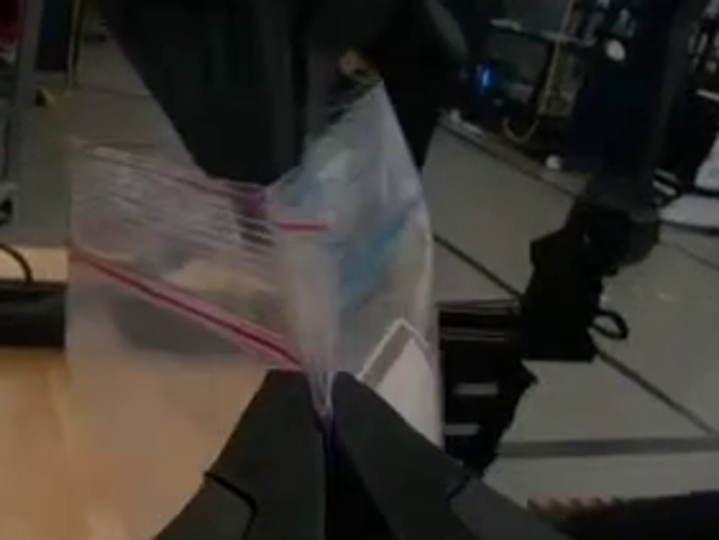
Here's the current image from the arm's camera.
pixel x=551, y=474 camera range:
2.183 m
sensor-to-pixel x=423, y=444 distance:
0.085 m
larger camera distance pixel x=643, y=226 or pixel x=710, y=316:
pixel x=710, y=316
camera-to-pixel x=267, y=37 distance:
0.197 m
